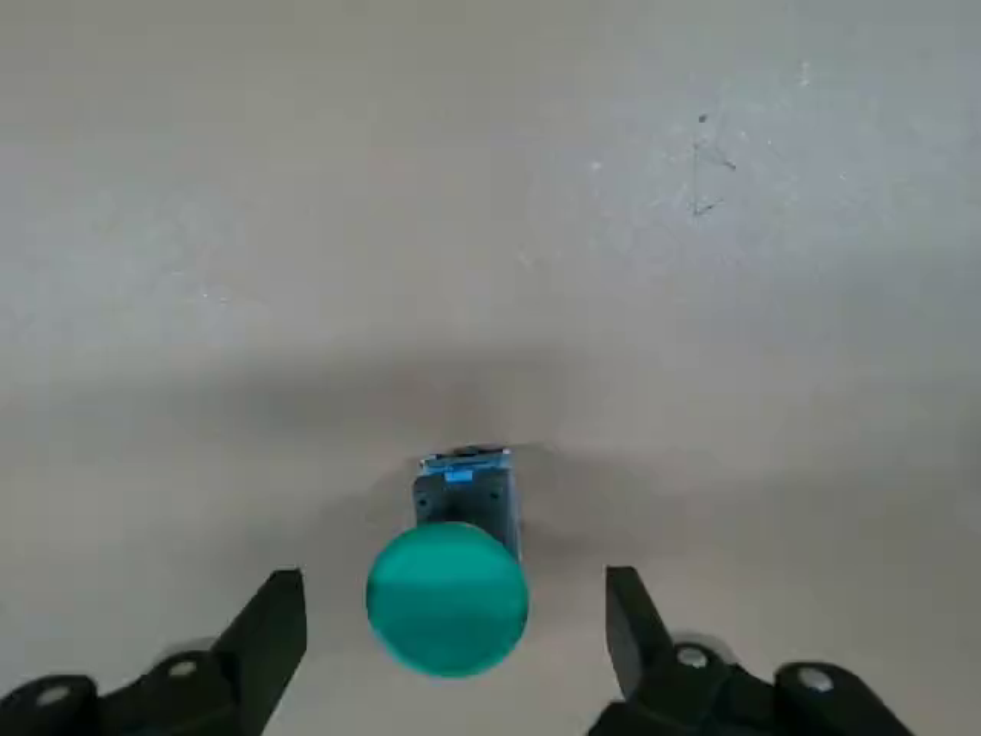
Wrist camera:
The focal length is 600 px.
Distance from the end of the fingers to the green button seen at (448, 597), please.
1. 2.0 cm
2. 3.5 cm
1
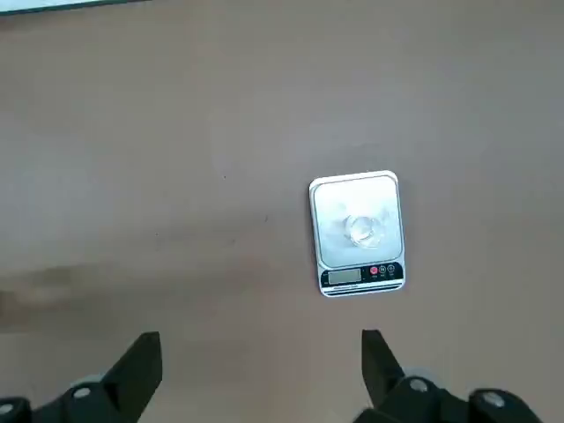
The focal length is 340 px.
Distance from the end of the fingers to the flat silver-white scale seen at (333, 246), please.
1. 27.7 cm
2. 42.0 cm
2
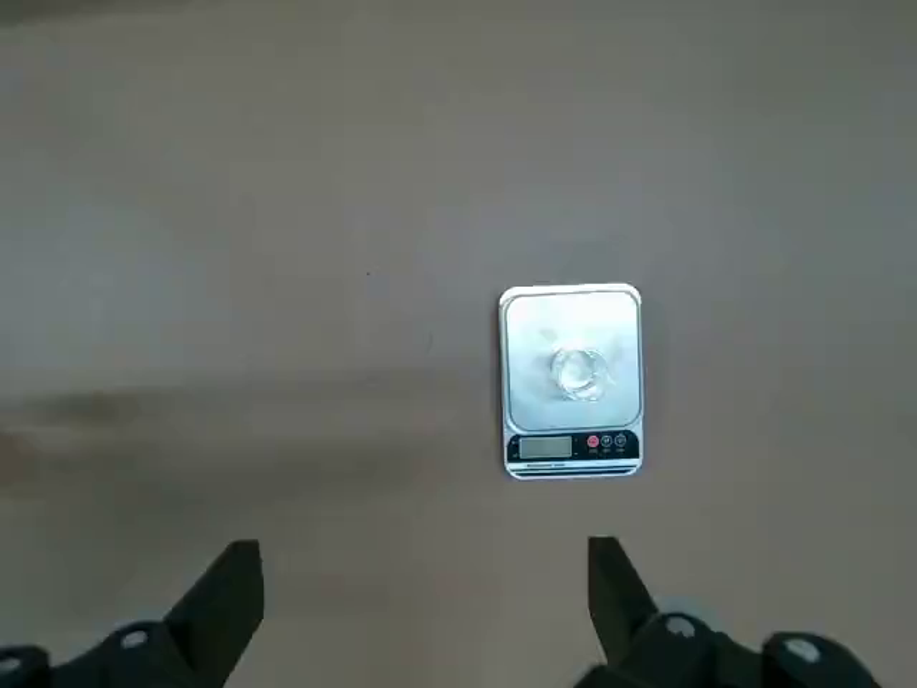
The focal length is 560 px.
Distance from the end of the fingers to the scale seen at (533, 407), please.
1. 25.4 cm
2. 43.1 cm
2
